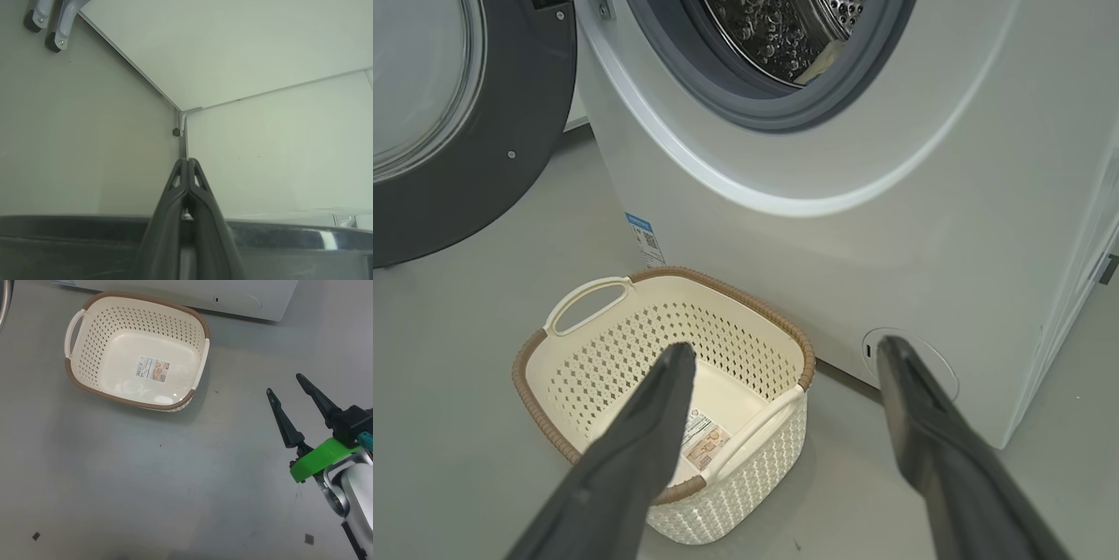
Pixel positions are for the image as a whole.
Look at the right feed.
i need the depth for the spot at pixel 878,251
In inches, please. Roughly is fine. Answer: About 15 in
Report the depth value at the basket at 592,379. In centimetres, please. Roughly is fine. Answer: About 56 cm
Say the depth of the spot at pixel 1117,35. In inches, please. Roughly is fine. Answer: About 8 in
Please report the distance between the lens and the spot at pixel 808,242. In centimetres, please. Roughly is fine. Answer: About 45 cm
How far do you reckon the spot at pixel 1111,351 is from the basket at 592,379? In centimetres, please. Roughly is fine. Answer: About 62 cm
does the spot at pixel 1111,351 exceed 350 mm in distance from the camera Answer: Yep
